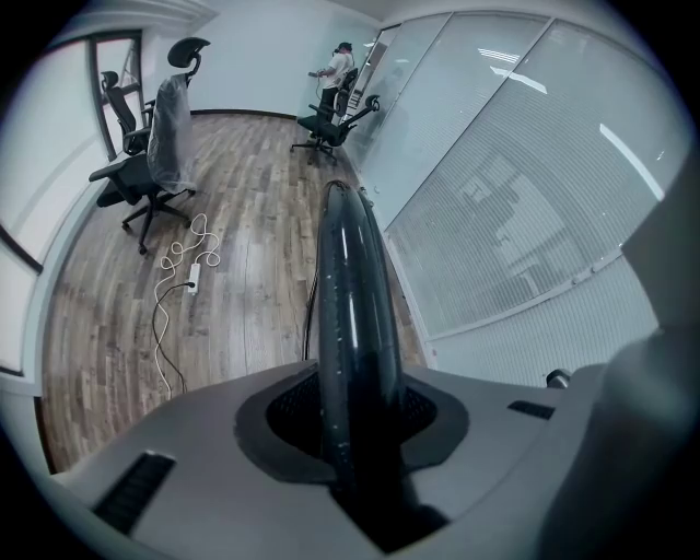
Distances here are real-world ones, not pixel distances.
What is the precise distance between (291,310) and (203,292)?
1.948 ft

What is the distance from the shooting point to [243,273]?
1.013 meters

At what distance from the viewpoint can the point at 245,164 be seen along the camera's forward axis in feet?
4.840

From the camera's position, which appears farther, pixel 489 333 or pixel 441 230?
pixel 441 230

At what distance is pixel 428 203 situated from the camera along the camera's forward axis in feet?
3.876

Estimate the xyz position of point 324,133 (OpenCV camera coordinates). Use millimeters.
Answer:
(-327, -1811, 1644)

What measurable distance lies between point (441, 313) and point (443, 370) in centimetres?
44.3

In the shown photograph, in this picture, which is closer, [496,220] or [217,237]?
[496,220]

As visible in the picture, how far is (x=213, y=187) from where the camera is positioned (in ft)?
3.909

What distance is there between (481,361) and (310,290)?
123.7 cm

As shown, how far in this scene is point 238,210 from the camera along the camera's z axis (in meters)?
1.199

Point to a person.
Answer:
(340, 68)

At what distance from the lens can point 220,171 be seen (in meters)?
1.302

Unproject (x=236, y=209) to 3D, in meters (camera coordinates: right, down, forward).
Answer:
(-0.977, -0.607, 1.195)

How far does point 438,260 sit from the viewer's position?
1.145 meters

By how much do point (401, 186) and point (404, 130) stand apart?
0.621 metres

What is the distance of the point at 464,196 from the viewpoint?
908mm

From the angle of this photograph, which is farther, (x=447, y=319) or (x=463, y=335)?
(x=447, y=319)
